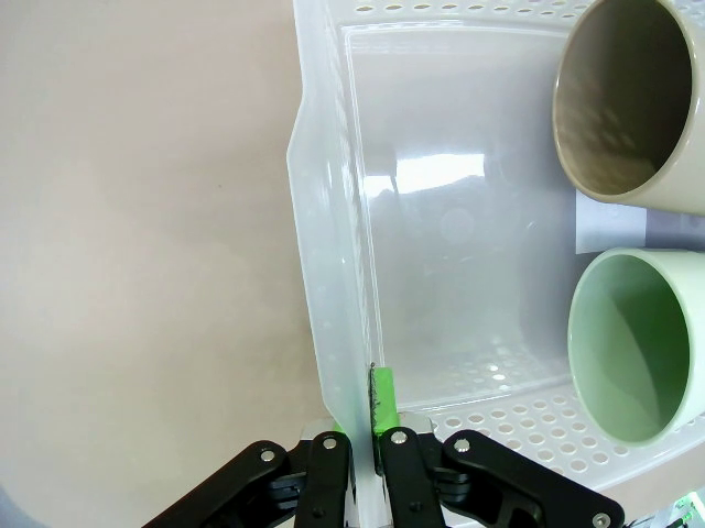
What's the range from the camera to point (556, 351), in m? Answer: That's 0.204 m.
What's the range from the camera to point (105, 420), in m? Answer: That's 0.234 m.
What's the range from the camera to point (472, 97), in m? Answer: That's 0.174 m.
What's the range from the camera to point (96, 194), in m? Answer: That's 0.193 m.
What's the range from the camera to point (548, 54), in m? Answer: That's 0.165 m.
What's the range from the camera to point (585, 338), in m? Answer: That's 0.180 m.
